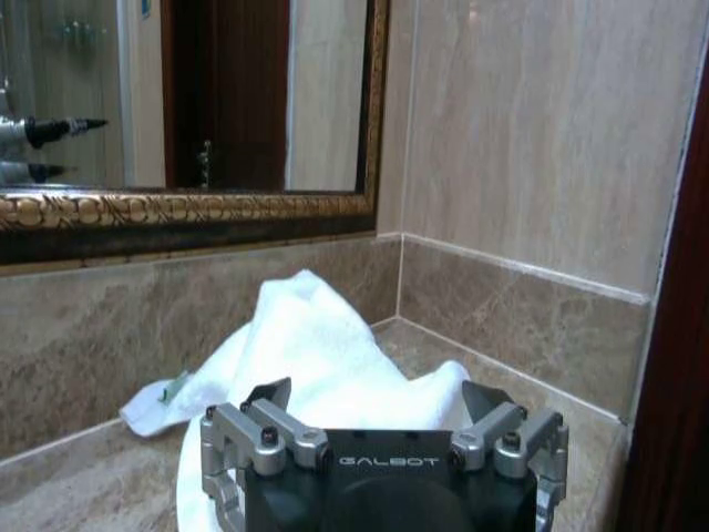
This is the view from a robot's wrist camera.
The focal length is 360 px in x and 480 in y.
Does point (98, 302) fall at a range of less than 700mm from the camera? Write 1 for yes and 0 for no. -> 1
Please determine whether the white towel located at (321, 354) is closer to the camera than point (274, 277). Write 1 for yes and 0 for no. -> 1
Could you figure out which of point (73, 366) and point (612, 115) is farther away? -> point (612, 115)
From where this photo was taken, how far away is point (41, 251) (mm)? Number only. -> 298
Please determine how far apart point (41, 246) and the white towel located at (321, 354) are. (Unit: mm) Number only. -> 245
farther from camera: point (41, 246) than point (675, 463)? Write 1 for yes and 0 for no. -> 0
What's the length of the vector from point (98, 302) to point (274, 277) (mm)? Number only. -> 192
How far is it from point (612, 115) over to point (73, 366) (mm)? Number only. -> 630
